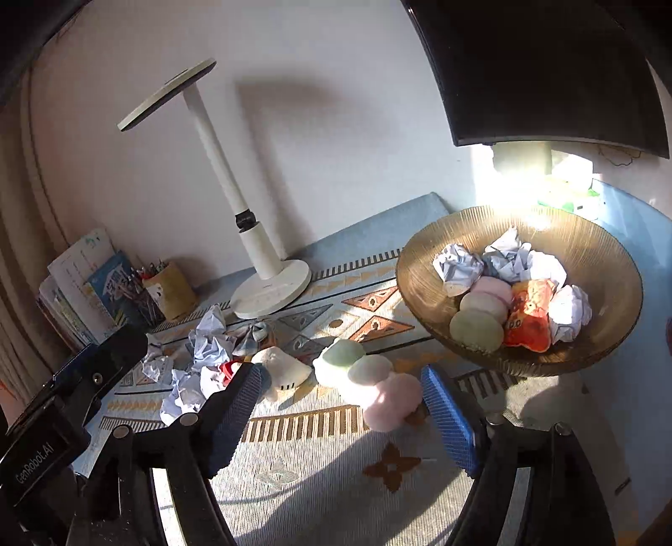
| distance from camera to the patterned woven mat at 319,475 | 18 centimetres |
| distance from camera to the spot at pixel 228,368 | 25 centimetres |
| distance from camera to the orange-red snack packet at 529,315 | 18 centimetres |
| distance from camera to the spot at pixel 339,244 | 48 centimetres |
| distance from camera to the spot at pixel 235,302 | 43 centimetres |
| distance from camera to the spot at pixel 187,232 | 49 centimetres |
